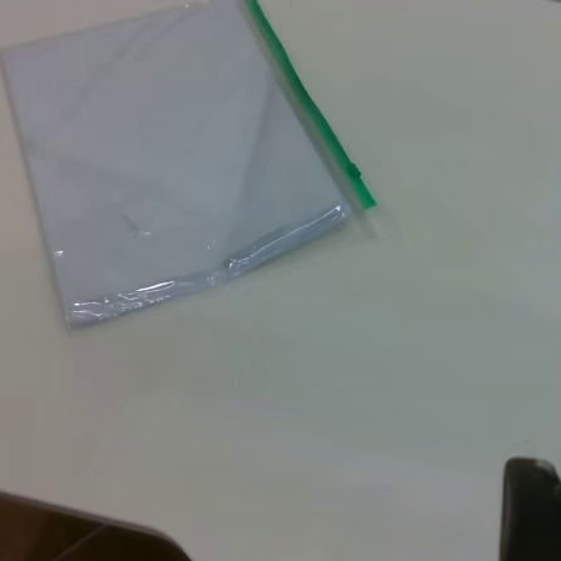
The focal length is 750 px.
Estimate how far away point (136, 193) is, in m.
0.59
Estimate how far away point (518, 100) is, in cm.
65.6
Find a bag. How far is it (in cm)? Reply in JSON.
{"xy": [168, 162], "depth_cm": 61.2}
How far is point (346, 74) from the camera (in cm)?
66.8
